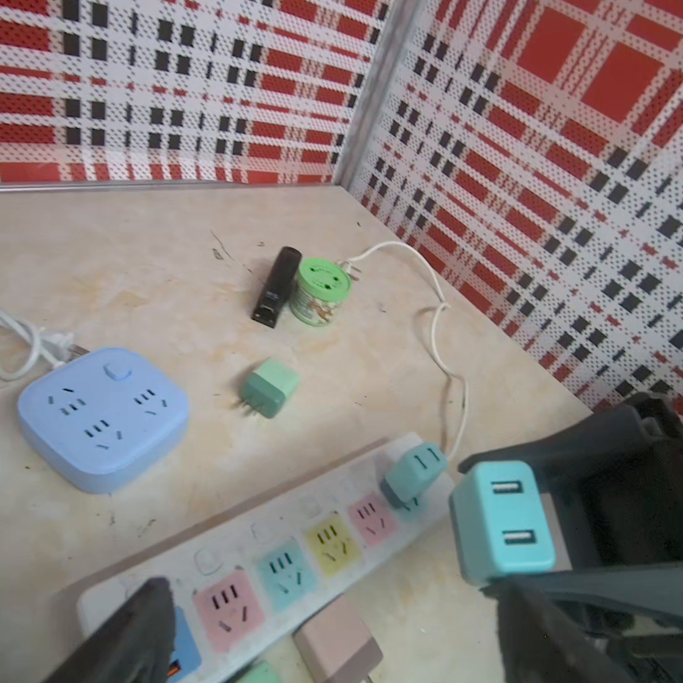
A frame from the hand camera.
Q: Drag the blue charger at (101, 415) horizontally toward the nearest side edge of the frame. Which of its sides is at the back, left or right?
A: right
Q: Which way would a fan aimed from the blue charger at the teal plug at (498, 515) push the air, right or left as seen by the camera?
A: right
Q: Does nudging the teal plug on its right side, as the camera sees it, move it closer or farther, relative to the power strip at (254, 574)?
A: closer
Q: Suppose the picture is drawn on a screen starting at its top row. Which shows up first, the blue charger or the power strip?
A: the blue charger
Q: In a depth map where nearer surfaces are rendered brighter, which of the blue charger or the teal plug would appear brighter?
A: the teal plug
